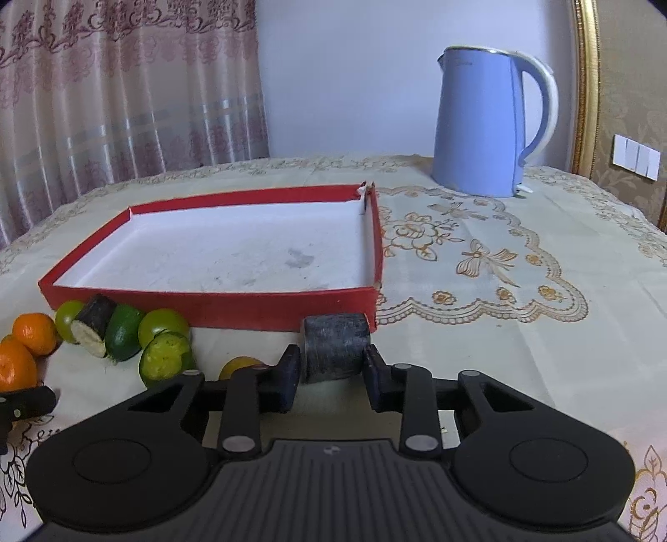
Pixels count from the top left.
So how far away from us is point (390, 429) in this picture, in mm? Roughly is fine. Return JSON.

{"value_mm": 136}

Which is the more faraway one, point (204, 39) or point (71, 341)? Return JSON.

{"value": "point (204, 39)"}

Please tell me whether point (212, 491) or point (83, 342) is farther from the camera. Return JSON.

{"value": "point (83, 342)"}

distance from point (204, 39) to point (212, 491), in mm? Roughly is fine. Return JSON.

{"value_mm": 1406}

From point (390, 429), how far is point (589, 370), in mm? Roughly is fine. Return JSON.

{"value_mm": 140}

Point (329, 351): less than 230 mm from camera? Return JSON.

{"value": true}

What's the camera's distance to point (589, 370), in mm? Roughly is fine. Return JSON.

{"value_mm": 144}

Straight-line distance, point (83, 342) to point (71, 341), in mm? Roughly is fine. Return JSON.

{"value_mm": 23}

